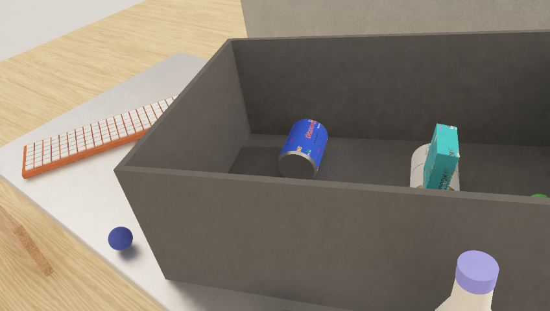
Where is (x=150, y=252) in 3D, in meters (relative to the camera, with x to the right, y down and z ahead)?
(-0.208, 0.161, 0.719)

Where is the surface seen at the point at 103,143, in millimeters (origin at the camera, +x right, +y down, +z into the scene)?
(-393, -27, 992)

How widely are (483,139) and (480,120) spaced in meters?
0.04

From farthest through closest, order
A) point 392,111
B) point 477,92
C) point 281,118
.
1. point 281,118
2. point 392,111
3. point 477,92

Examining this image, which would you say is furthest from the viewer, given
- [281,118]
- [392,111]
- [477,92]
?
[281,118]

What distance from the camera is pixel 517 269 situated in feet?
1.48

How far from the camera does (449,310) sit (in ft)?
1.23

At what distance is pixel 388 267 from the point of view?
1.662 feet

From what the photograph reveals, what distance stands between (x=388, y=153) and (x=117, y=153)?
0.59 meters

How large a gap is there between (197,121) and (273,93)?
0.691 ft

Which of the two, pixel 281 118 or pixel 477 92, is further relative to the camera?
pixel 281 118

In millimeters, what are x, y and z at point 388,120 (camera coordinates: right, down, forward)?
(219, -68, 836)

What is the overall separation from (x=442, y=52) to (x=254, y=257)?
463 mm

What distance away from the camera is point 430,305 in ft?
1.73

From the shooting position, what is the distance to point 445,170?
566 mm

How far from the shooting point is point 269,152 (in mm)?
888

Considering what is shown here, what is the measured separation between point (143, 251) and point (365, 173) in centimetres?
41.2

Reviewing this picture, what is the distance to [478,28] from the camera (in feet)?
3.55

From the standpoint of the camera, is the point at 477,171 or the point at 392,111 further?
the point at 392,111

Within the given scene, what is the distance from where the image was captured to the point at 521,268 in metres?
0.45

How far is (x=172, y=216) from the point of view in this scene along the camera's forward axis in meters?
0.56

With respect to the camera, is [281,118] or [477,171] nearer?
[477,171]

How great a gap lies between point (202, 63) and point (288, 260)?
0.89 metres
